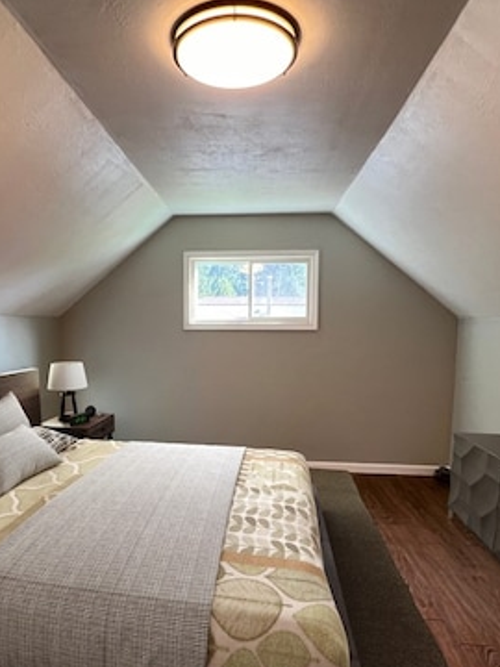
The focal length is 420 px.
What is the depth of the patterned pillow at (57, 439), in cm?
291.3
